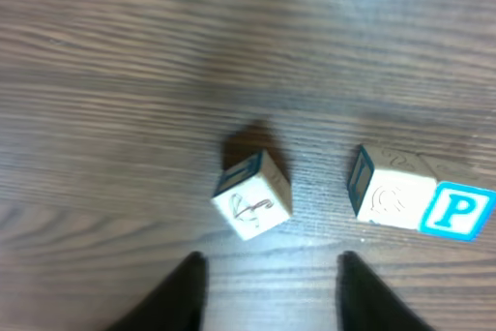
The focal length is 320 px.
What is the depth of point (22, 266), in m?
0.225
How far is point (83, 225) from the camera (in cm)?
20.5
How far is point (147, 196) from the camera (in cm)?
19.3
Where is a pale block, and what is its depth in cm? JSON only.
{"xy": [463, 204], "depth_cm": 14.7}
